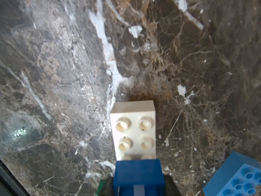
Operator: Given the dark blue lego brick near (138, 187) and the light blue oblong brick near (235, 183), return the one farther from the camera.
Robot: It's the light blue oblong brick.
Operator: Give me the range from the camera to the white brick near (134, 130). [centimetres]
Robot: I'd estimate 9.7 centimetres.
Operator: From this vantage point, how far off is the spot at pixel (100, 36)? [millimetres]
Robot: Roughly 116 millimetres.
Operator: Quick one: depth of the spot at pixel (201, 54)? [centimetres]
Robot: 11.5 centimetres or so.
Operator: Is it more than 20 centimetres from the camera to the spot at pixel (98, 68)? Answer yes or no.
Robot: no
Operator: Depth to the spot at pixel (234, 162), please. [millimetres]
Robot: Around 137 millimetres.
